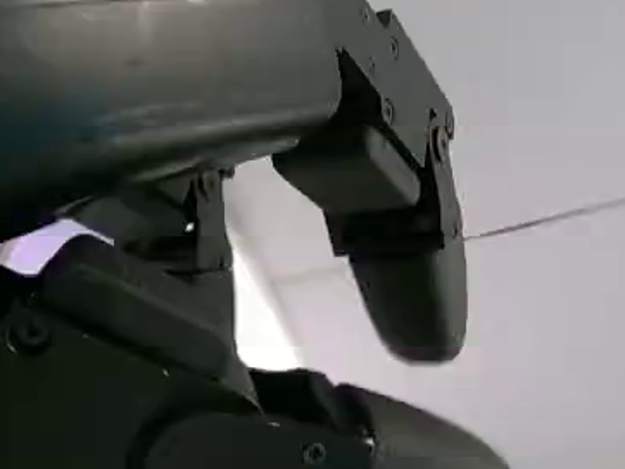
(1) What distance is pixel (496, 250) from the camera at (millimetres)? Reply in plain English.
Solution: Roughly 595 mm.
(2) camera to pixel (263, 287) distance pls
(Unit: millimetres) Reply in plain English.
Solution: Somewhere near 629 mm.
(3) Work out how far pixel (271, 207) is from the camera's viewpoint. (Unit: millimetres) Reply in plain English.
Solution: Approximately 631 mm.
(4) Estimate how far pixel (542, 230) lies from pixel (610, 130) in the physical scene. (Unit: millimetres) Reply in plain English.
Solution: It comes to 100 mm.
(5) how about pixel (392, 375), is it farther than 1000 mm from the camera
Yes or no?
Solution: no
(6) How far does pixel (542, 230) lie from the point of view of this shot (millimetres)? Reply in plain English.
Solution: Somewhere near 574 mm.
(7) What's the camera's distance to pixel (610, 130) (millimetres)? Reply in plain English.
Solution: Approximately 520 mm.
